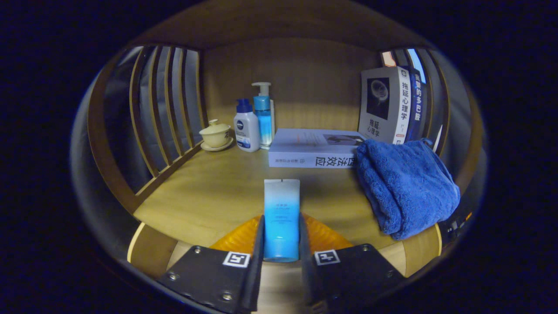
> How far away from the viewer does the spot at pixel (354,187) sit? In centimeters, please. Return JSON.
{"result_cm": 20.4}
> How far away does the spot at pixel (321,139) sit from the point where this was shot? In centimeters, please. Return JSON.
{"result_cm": 31.2}
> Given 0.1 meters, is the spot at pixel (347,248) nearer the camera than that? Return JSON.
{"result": true}
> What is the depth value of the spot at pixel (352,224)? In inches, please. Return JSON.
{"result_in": 5.6}
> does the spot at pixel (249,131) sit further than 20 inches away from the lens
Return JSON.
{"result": false}
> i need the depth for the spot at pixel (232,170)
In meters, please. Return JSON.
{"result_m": 0.260}
